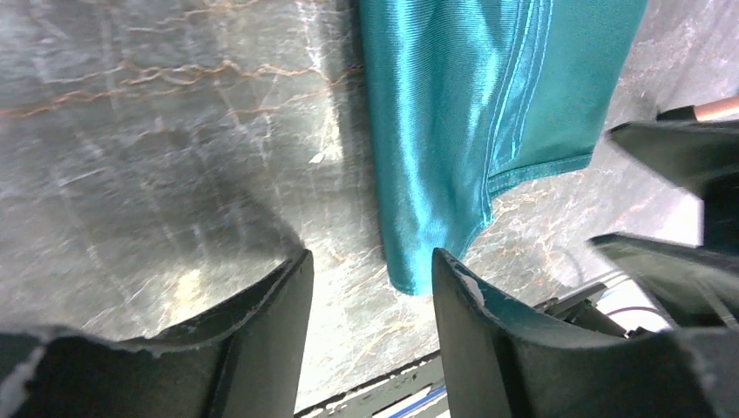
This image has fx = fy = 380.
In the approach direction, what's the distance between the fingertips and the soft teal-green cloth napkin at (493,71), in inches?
2.1 in

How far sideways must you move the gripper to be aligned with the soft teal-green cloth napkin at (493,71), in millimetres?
right 48 mm

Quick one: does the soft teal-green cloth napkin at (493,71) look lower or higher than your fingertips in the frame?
higher

